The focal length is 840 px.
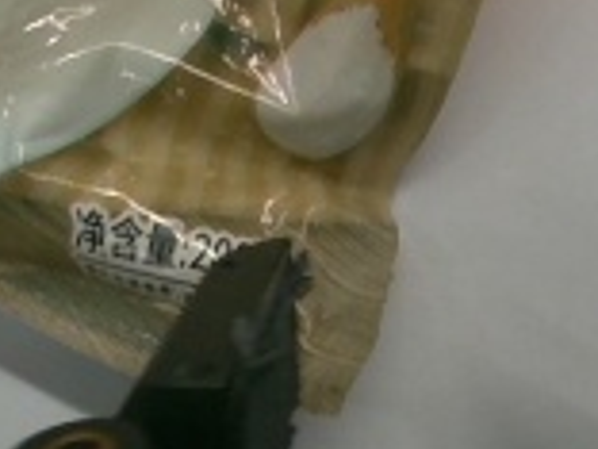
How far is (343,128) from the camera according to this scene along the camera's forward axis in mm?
135

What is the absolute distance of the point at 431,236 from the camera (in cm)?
15.0

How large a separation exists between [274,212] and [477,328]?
0.137ft

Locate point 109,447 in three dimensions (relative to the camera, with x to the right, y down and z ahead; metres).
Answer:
(-0.015, 0.018, 0.069)

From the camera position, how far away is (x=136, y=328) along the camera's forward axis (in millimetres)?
123

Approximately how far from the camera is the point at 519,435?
0.437 ft

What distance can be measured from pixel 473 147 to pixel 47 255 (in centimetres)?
7.8

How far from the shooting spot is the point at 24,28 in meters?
0.143

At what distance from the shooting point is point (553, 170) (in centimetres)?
15.3

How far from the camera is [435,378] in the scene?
13.9 centimetres

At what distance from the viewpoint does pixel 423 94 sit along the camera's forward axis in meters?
0.142

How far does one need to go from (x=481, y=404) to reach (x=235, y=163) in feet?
0.186

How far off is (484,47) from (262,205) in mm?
65

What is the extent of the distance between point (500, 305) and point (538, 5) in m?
0.067

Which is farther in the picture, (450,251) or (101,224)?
(450,251)

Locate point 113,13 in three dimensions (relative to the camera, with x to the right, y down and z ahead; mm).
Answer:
(-30, -34, 142)

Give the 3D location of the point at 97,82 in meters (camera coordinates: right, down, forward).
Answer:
(-0.031, -0.022, 0.136)

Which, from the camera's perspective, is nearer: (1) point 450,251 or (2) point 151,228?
(2) point 151,228

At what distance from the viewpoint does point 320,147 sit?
0.136 m

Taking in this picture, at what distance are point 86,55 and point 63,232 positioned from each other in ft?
0.095
